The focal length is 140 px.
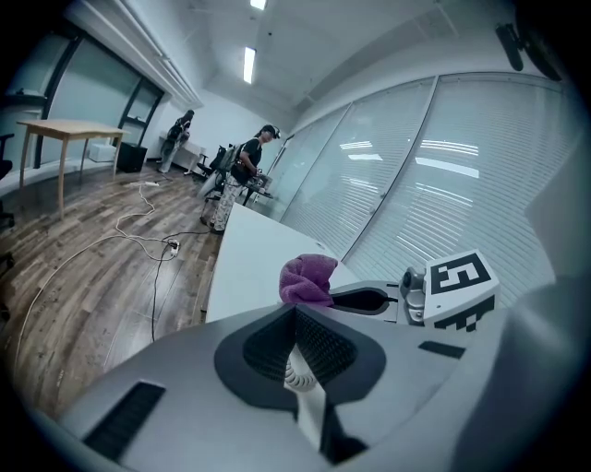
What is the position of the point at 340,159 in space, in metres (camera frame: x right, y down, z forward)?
(0.413, -0.674, 1.131)

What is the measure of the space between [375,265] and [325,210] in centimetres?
58.2

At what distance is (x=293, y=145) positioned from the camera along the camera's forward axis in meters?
2.86

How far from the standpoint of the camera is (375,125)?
2.864ft

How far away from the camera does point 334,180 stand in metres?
1.10

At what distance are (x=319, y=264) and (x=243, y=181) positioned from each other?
169.9cm

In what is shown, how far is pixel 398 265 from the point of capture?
513 mm

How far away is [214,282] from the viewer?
0.19m

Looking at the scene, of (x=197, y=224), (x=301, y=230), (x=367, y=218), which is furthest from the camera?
(x=197, y=224)

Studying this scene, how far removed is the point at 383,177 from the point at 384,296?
80.8 cm

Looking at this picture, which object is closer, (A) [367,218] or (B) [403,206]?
(B) [403,206]

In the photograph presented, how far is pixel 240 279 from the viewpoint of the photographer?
22.9 centimetres

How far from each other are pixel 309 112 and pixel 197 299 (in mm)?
4314

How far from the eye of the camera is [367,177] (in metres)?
0.81

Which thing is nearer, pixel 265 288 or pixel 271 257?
pixel 265 288

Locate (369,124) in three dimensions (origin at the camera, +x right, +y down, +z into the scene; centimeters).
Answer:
(65.2, -95.2, 93.3)

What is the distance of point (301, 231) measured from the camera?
4.064 feet

